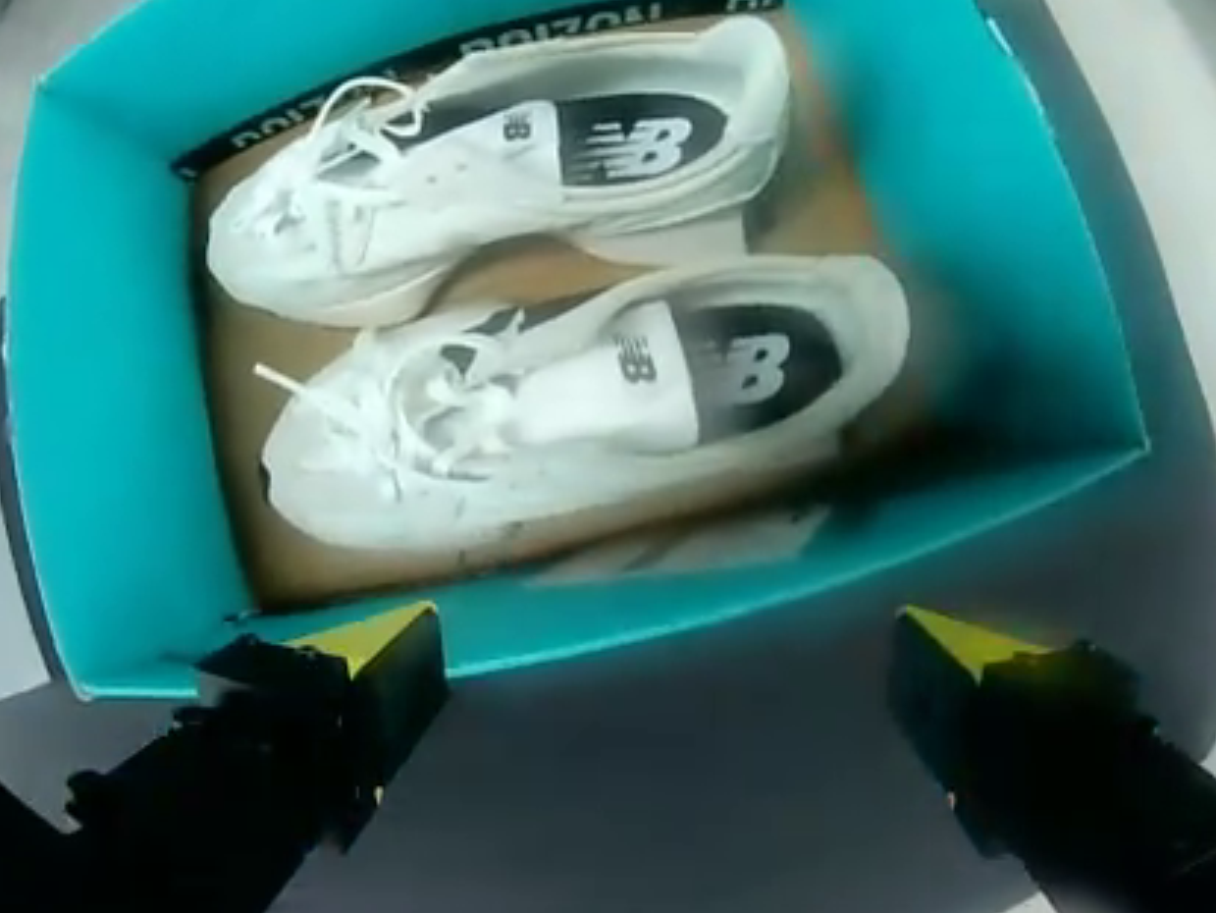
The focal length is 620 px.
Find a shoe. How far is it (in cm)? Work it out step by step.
Location: (469, 428)
Endpoints: (568, 305), (608, 504)
Apparent size = sqrt((608 - 568)**2 + (504 - 305)**2) = 203 px
Real size ~ 7.1 cm
Depth = focal length * real size / apparent size = 620 * 7.1 / 203 = 21.7 cm
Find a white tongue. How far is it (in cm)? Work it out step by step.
Location: (625, 387)
Endpoints: (525, 376), (690, 376)
Apparent size = 690 - 525 = 165 px
Real size ~ 5.9 cm
Depth = focal length * real size / apparent size = 620 * 5.9 / 165 = 22.2 cm
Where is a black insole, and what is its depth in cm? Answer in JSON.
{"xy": [764, 357], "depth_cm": 26.4}
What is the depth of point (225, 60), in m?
0.218
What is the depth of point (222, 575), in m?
0.260
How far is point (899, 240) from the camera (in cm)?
29.2
